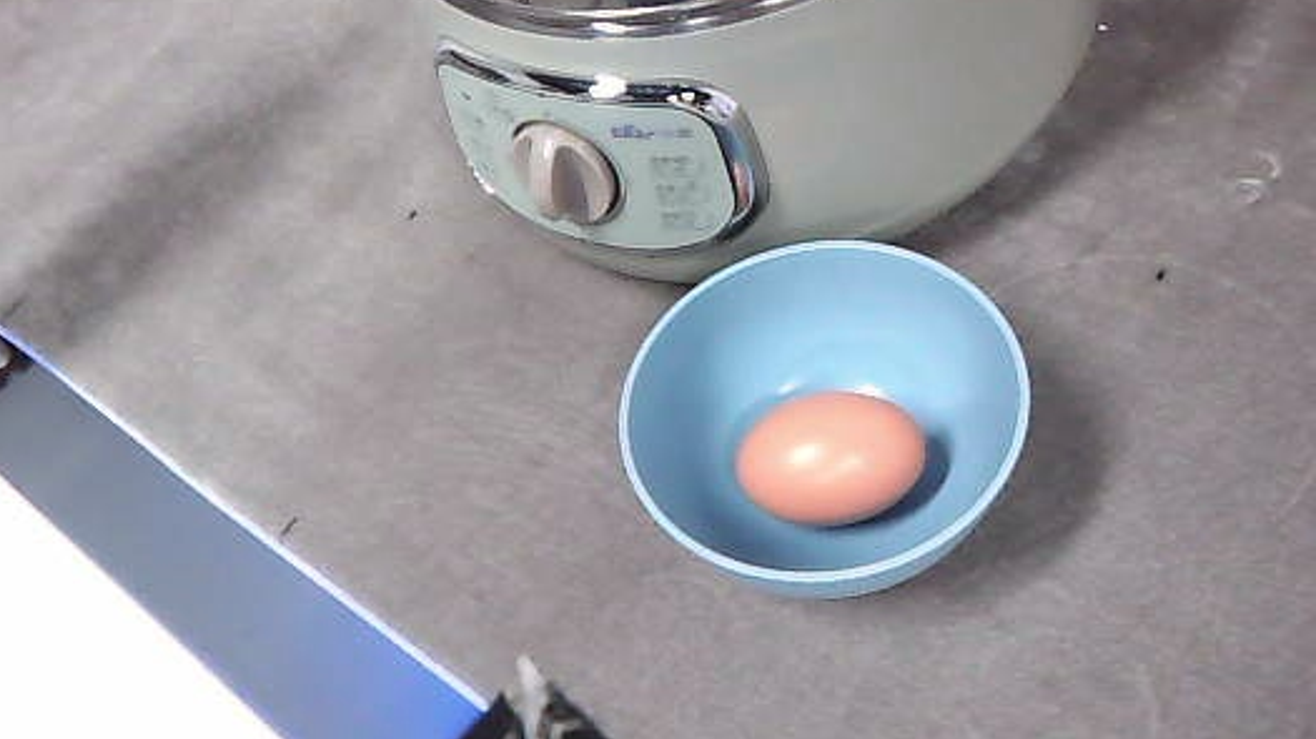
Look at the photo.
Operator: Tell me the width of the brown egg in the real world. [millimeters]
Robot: 43
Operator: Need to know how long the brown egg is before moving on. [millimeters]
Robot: 60
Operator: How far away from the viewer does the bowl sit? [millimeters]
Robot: 384
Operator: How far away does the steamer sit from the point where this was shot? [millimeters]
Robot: 346
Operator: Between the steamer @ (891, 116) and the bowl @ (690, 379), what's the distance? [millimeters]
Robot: 102
